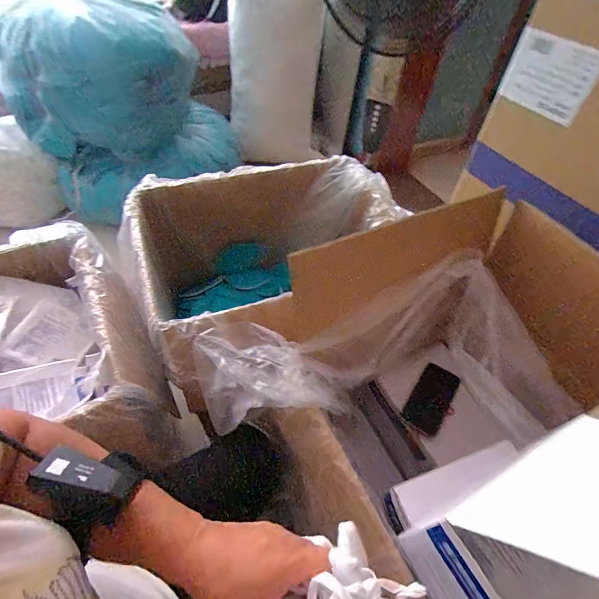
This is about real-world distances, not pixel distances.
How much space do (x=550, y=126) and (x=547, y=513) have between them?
0.54 metres

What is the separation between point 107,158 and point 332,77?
3.766ft

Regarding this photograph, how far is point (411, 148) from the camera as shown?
1.22 m

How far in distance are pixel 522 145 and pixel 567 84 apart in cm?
9.7

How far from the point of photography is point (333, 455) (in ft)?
1.63

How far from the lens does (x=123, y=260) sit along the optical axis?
0.85 m

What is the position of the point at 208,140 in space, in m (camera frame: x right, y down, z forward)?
(-0.407, -0.712, 1.588)

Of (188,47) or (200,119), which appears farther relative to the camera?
(200,119)

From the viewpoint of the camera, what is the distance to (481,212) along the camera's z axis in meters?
0.52

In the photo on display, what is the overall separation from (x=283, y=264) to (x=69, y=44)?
92.2 centimetres

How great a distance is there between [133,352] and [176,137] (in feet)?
4.04

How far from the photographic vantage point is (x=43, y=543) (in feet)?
0.71

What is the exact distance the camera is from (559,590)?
1.119ft

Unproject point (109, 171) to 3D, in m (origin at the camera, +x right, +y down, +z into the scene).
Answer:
(-0.790, -0.533, 1.472)

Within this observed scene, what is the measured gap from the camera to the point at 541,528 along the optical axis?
263 mm

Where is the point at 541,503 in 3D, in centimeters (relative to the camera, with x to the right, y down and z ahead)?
(19.3, 16.2, 28.2)

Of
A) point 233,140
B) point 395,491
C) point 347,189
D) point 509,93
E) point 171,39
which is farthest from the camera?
point 233,140

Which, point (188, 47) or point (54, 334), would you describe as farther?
point (188, 47)

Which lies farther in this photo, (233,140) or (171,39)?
(233,140)

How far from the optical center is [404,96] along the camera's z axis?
3.382 feet

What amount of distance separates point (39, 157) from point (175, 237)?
91.2 cm

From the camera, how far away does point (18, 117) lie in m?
1.28

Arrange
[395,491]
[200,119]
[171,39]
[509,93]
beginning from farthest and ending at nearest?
1. [200,119]
2. [171,39]
3. [509,93]
4. [395,491]
